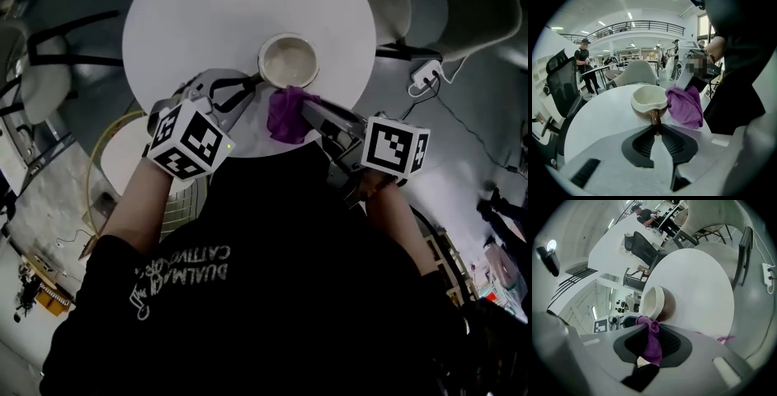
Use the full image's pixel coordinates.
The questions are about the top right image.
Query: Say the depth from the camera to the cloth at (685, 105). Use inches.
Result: About 4.5in.
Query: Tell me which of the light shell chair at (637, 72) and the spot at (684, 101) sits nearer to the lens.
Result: The spot at (684, 101) is the nearer one.
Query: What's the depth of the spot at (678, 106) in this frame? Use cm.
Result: Maybe 11.5cm.
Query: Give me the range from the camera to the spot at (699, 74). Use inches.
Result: The depth is 4.1in.
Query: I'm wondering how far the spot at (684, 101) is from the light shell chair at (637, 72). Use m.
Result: The distance is about 0.723m.
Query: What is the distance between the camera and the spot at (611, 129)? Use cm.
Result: The depth is 11.0cm.
